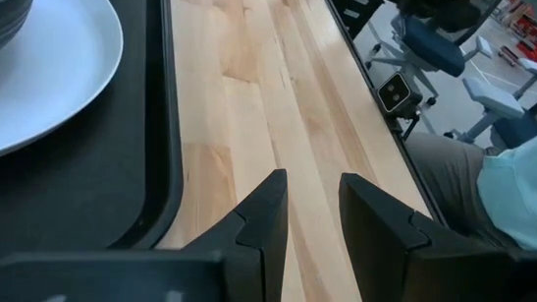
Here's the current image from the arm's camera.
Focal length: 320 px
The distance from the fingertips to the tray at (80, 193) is 16.8 cm.
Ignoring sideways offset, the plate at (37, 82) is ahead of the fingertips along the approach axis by 12.3 cm.
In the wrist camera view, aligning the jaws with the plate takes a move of 18.6 cm left and 0.9 cm up.
